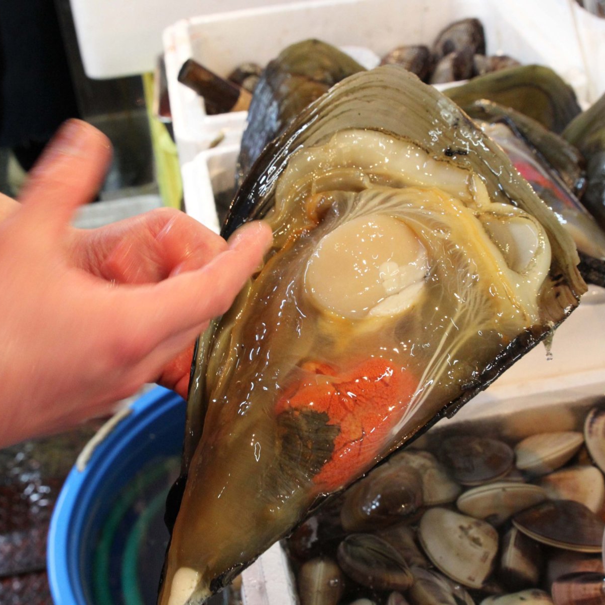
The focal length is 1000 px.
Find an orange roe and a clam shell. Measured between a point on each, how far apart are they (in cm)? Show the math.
Orange roe: at (353, 412), depth ≈ 53.2 cm
Clam shell: at (562, 525), depth ≈ 68.6 cm
Offset in the image plane ≈ 17.8 cm
Depth offset = 68.6 - 53.2 = 15.4 cm
Straight-line distance = sqrt(offset in the image plane^2 + depth offset^2) = sqrt(17.8^2 + 15.4^2) = 23.5 cm
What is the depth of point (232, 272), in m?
0.476
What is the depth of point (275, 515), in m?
0.528
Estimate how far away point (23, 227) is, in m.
0.439
